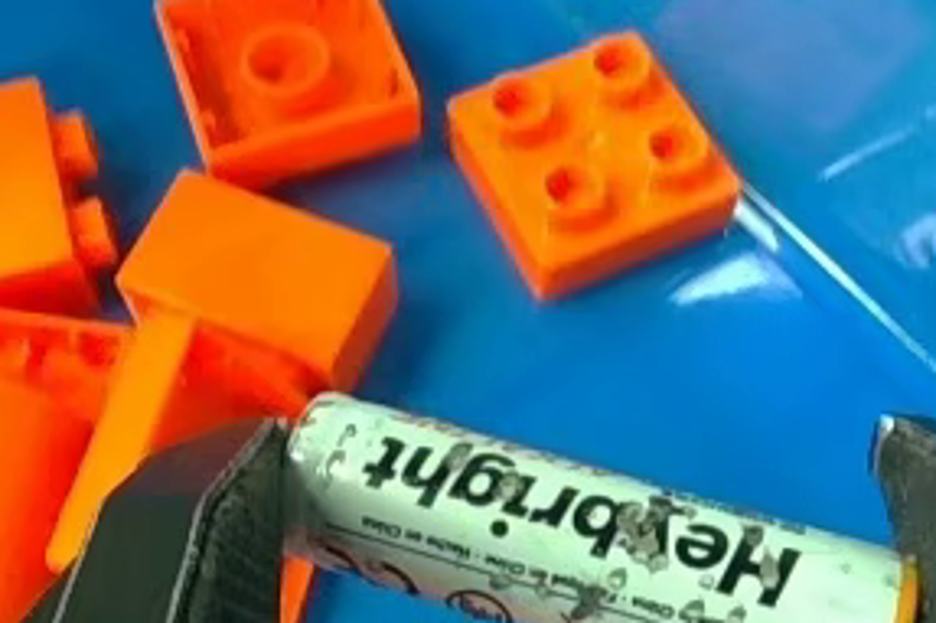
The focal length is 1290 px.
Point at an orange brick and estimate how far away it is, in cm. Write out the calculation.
Location: (595, 171)
Edges: (484, 206), (695, 119)
Size in the image = sqrt((695 - 484)**2 + (206 - 119)**2) = 228 px
Real size ~ 3.1 cm
Depth = focal length * real size / size in the image = 1290 * 3.1 / 228 = 17.5 cm
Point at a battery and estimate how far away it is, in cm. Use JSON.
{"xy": [754, 608], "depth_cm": 9.4}
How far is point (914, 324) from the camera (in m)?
0.169
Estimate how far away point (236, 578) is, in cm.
8.1
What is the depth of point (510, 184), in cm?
17.4
